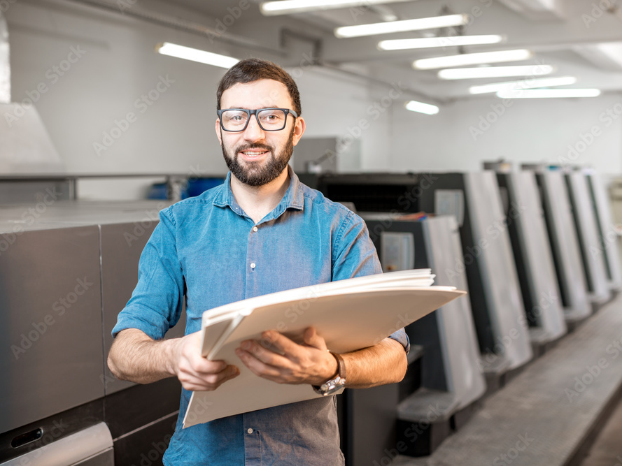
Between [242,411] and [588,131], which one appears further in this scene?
[588,131]

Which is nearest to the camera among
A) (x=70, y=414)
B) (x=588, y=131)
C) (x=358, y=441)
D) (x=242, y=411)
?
(x=242, y=411)

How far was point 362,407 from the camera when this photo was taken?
7.44ft

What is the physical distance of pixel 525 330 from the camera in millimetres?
3797

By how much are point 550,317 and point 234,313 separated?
4.20 meters

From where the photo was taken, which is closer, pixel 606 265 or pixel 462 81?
pixel 606 265

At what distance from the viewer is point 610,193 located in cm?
944

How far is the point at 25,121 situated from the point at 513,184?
317cm

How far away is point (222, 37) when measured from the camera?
623 centimetres

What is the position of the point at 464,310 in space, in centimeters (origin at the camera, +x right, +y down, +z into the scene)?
(77, 39, 295)

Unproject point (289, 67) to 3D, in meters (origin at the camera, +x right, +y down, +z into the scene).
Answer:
(-0.29, -2.26, 8.04)

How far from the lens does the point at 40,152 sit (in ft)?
10.9

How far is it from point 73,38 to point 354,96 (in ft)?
18.8

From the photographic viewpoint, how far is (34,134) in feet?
11.1

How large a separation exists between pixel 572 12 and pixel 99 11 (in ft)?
16.3

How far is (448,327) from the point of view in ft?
9.09

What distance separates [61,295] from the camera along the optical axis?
131cm

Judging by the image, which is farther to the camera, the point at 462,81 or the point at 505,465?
the point at 462,81

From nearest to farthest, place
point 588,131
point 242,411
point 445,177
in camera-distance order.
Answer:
point 242,411 → point 445,177 → point 588,131

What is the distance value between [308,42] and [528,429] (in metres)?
6.47

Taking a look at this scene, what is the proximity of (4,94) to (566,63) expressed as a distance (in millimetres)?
8075

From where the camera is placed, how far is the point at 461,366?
2.84m

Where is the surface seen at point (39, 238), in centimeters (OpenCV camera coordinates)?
(-58, 1, 127)
